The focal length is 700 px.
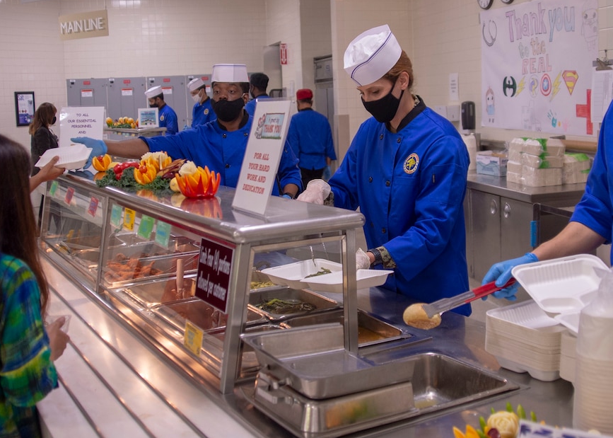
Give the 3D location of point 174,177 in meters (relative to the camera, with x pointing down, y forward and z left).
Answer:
(-0.16, 2.69, 0.51)

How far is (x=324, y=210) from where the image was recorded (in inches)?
80.7

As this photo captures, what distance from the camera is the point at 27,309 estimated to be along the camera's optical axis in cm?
160

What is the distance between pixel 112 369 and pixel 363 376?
88 centimetres

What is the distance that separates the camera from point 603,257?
491 cm

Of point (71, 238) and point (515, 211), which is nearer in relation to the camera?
point (71, 238)

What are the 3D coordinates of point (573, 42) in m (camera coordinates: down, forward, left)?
(-1.43, 5.78, -2.16)

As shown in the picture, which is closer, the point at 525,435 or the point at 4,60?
the point at 525,435

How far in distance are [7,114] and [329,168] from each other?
600cm

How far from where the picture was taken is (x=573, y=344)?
5.37ft

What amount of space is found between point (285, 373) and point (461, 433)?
406 mm

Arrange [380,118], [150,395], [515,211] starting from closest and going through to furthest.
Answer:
[150,395]
[380,118]
[515,211]

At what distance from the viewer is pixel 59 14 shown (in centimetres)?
1173

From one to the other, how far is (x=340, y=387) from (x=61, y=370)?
994mm

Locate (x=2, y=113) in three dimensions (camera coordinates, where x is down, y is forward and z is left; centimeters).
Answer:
(-172, 1132, 496)

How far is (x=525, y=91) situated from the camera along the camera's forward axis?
6.47m

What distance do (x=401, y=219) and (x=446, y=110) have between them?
5.26m

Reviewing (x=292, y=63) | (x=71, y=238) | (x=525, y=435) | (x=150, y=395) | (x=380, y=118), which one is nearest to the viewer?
(x=525, y=435)

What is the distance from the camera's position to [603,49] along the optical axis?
192 inches

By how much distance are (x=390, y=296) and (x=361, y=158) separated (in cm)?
62

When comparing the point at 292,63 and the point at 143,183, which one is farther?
the point at 292,63

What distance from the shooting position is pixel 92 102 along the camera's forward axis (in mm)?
11959

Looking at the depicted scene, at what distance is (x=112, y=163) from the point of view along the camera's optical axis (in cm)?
326
